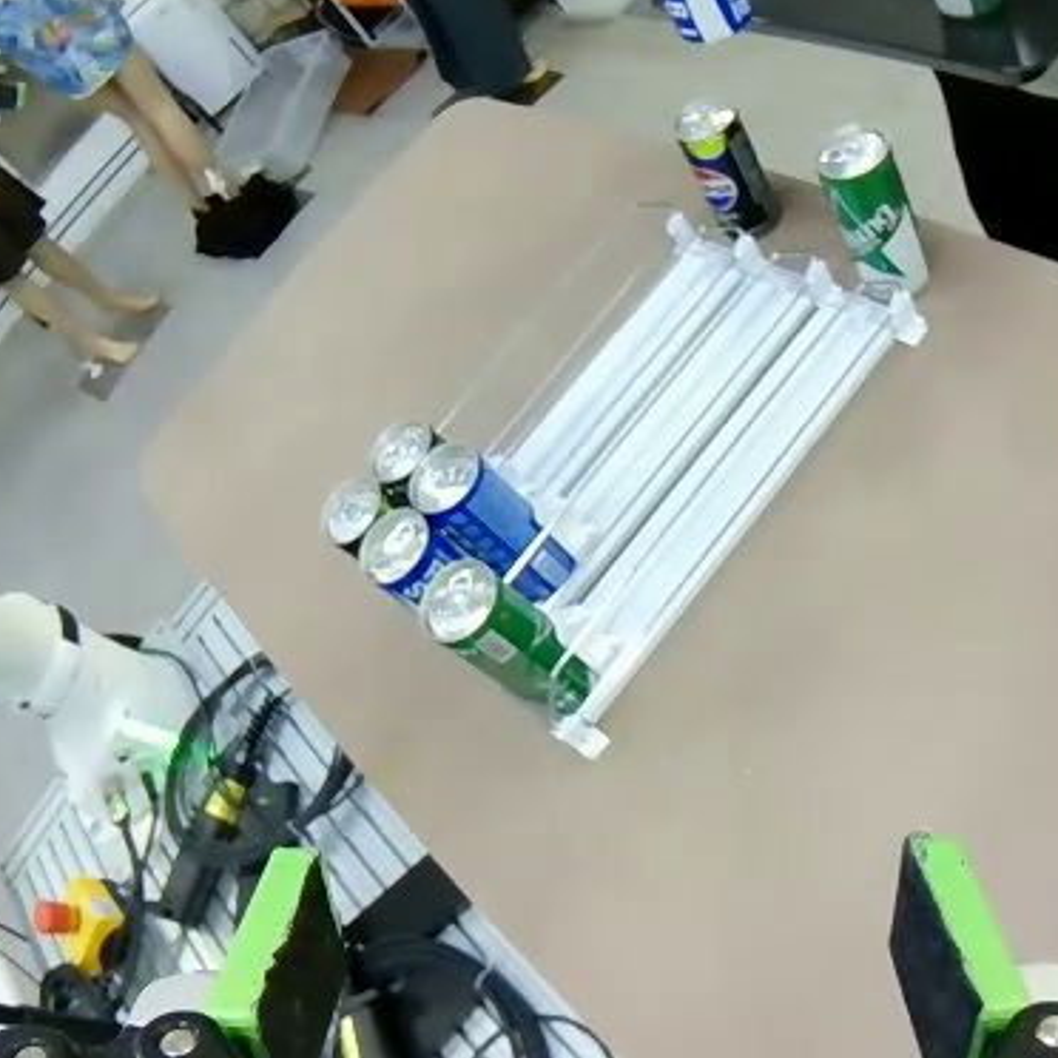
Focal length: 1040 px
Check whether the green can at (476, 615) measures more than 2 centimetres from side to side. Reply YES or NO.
YES

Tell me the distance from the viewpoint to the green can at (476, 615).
22.6 inches

